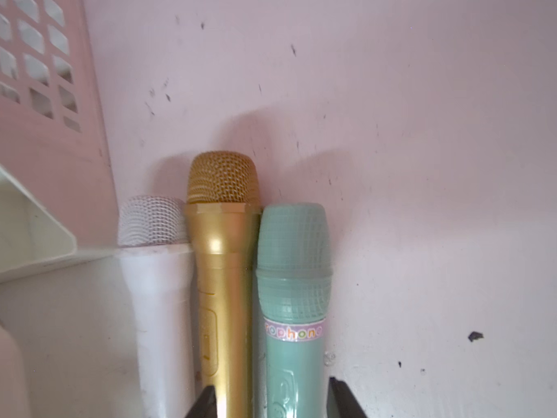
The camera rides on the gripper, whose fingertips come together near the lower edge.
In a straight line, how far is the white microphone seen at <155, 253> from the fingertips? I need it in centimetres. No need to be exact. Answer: It's 10 centimetres.
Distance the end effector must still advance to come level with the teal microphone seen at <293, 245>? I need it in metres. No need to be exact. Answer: Looks like 0.06 metres.
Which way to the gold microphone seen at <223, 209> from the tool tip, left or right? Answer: Easy: left.
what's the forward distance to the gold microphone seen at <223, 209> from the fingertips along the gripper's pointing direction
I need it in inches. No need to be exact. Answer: Roughly 3 inches.
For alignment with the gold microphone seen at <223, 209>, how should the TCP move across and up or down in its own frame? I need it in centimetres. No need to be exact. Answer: It's 3 centimetres to the left and 4 centimetres up in the gripper's frame.
